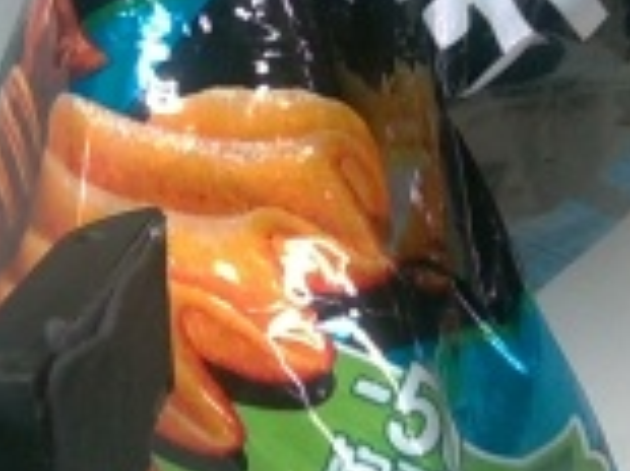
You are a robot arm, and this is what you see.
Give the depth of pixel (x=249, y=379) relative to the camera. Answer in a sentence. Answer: The distance between the lens and pixel (x=249, y=379) is 122 mm.
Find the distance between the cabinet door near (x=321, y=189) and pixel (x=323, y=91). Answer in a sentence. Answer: I can't tell, because I don't see any cabinet door.
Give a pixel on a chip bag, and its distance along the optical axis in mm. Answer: (x=319, y=140), 121 mm
